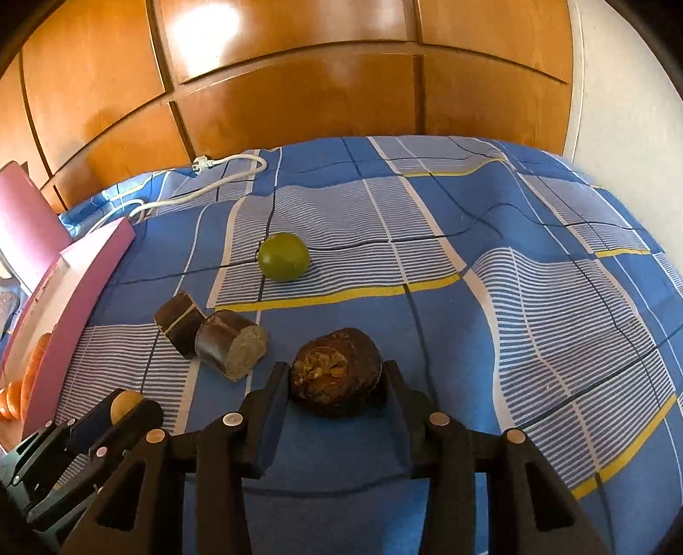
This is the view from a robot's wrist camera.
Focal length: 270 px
- Estimate how far from the lens the spot at pixel (315,101) is. Answer in a sentence.
- Relative to the camera, the spot at pixel (315,101) sits at a depth of 34.5 centimetres.
- Estimate how far from the lens the spot at pixel (213,185) is. Answer in a sentence.
- Relative to the camera, the spot at pixel (213,185) sits at a depth of 28.7 centimetres.
- Estimate how far from the lens the spot at pixel (295,403) is. Answer in a sentence.
- Relative to the camera, the spot at pixel (295,403) sits at a depth of 11.3 centimetres.
- Estimate how far from the lens the spot at pixel (159,241) is. Answer in a sentence.
- Relative to the camera, the spot at pixel (159,241) sits at a depth of 23.3 centimetres.
- Estimate how far from the lens the spot at pixel (464,226) is. Answer in a sentence.
- Relative to the camera, the spot at pixel (464,226) sits at a depth of 19.7 centimetres.
- Estimate how far from the lens the spot at pixel (312,403) is. Answer in a sentence.
- Relative to the camera, the spot at pixel (312,403) sits at a depth of 9.8 centimetres.
